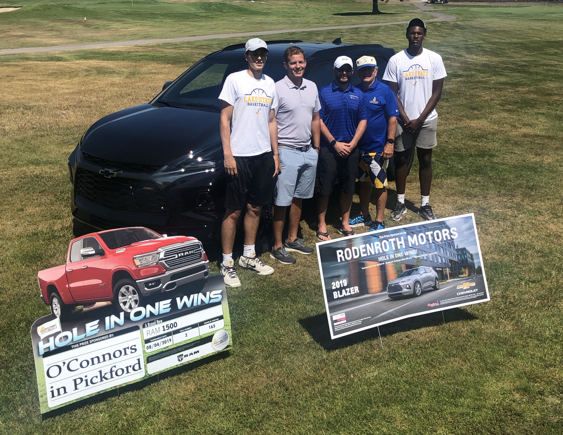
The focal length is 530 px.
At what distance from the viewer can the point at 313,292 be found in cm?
425

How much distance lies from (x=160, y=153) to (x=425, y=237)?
2243 mm

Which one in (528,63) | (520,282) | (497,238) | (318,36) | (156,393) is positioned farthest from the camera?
(318,36)

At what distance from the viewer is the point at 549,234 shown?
17.3 feet

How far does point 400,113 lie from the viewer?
5391 millimetres

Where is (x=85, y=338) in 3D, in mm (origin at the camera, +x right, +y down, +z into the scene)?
(-1086, 671, 2916)

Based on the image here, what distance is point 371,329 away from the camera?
3725mm

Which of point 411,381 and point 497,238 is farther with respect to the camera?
point 497,238

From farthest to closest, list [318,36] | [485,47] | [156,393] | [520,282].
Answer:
[318,36] > [485,47] > [520,282] > [156,393]

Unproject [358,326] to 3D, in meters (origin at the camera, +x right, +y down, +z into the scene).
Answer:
(0.50, 0.71, 3.42)

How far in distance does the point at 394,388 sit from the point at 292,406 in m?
0.63

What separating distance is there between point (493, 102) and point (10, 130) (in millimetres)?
10056

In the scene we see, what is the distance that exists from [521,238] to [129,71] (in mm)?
14316

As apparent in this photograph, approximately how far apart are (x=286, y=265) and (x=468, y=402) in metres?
2.10

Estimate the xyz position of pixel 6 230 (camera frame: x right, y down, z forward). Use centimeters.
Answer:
(-282, 13, 541)

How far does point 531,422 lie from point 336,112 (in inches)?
117

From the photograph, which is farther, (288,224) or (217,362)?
(288,224)

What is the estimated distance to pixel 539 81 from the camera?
1466 cm

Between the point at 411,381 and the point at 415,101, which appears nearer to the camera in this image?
the point at 411,381

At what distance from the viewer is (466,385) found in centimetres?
314

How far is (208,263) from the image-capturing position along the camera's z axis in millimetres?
4047

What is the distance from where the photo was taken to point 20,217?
5.73m

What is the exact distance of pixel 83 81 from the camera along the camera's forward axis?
14.9 metres
